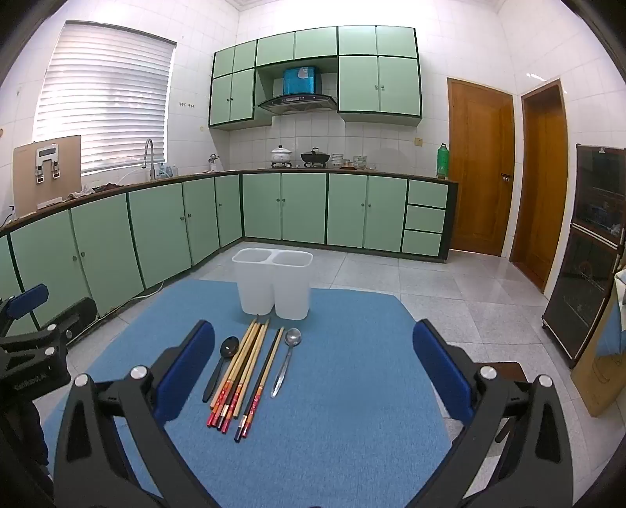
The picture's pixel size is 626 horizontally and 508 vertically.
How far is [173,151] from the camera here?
78.97 inches

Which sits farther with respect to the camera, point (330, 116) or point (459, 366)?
point (330, 116)

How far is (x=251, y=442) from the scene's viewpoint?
0.719ft

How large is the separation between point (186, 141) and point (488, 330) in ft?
10.329

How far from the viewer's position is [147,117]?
157.1 cm

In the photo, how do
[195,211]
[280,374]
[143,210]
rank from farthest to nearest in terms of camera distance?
[195,211] > [143,210] > [280,374]

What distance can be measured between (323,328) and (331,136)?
253.5cm

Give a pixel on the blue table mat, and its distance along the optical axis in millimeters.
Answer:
(344,391), 305 millimeters

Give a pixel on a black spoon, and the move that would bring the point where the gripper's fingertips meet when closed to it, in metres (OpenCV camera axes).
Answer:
[222,364], offset (-0.149, 0.140, 0.213)

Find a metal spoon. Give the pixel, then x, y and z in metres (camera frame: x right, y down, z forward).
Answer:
(286, 360), at (-0.044, 0.170, 0.364)

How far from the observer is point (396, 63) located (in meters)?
1.623

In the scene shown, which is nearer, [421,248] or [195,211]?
[195,211]

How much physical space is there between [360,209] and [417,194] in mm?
554

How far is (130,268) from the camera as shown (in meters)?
1.261

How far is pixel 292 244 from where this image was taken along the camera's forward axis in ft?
8.208

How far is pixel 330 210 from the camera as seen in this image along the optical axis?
7.392 feet

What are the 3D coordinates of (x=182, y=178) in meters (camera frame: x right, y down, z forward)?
(-1.012, -0.601, 1.598)

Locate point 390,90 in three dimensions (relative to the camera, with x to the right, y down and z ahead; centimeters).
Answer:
(71.2, -153.2, 175.4)

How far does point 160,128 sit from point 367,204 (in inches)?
85.93

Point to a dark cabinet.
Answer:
(587, 250)

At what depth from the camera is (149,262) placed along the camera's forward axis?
1418 mm

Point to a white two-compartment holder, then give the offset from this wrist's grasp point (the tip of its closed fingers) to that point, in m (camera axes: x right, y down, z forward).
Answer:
(273, 282), offset (-0.076, 0.014, 0.315)
